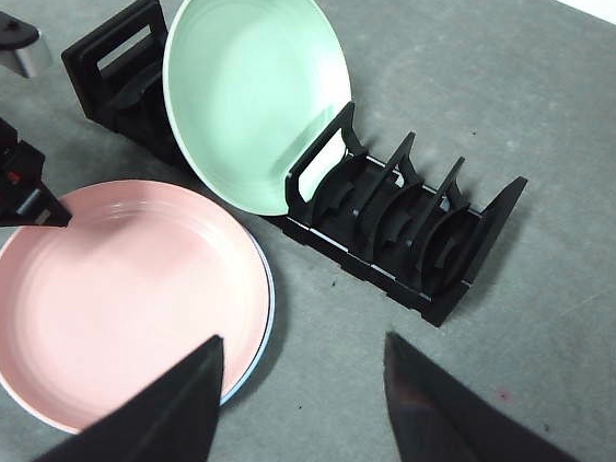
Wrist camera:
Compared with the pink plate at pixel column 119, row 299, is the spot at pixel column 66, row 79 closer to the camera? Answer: No.
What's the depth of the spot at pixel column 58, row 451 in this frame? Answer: Roughly 0.07 m.
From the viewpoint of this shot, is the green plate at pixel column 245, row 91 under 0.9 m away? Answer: Yes.
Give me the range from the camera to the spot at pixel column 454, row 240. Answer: The camera is 0.44 m from the spot at pixel column 454, row 240.
